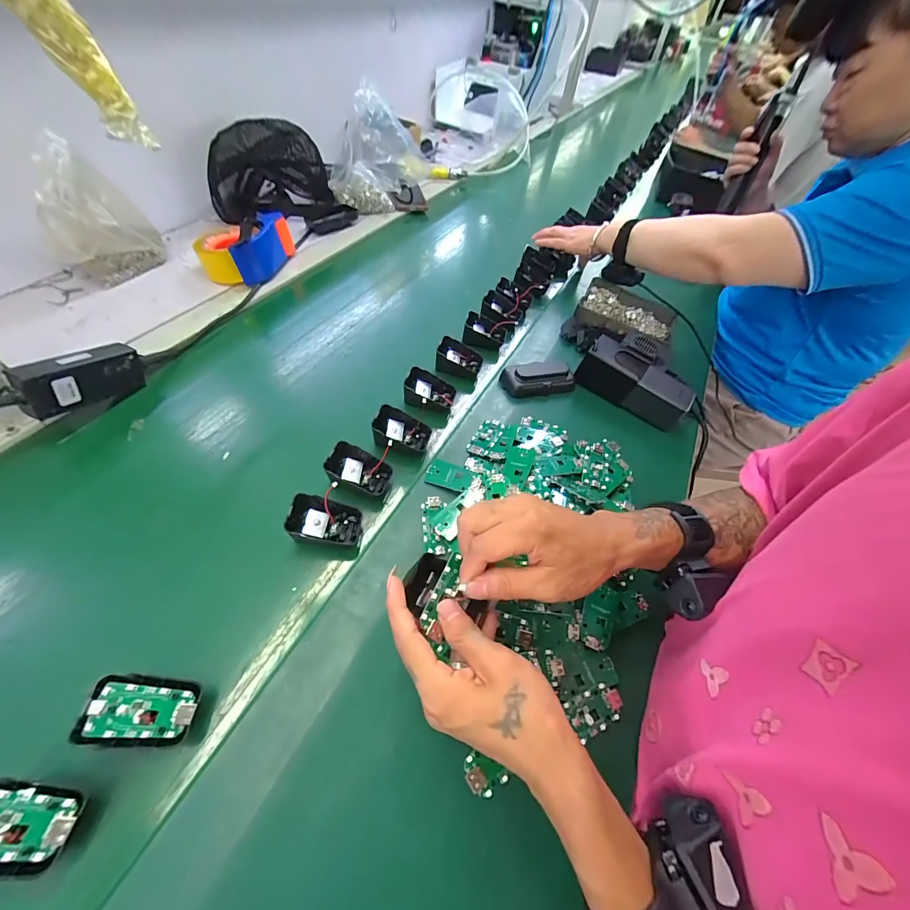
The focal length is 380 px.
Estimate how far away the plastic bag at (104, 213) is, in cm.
56.7
